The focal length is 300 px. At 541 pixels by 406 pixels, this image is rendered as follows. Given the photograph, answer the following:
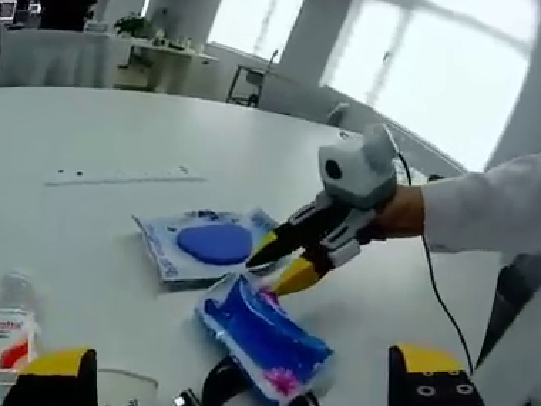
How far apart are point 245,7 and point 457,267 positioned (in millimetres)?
4080

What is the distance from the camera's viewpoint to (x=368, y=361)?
0.318m

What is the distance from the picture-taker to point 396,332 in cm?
38.1

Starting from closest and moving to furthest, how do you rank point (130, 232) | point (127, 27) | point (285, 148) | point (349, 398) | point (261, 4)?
point (349, 398), point (130, 232), point (285, 148), point (127, 27), point (261, 4)

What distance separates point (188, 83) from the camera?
3168 mm

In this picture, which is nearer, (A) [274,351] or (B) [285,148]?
(A) [274,351]

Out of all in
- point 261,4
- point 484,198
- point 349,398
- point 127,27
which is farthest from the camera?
point 261,4

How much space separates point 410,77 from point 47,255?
8.654 feet

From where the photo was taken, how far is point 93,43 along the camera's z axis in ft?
2.934

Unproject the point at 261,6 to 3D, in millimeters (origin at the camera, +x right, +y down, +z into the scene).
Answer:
(-60, -2556, 3300)

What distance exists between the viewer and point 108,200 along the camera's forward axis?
38.8cm

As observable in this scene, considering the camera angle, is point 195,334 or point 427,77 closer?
point 195,334

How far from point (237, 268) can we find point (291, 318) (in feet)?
0.298

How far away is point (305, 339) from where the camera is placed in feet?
0.836

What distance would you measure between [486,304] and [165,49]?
11.232 ft

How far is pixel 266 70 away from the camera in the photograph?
3140 millimetres

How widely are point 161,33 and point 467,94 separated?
3081 millimetres

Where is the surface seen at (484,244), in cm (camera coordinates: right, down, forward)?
(26.5, 4.5, 29.7)

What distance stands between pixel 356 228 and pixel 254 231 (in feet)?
0.616

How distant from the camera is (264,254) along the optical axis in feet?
1.085

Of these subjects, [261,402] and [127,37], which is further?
[127,37]

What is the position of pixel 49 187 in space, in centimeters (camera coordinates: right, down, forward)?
(-32.0, -2.8, 35.1)

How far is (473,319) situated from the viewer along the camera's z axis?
0.497m
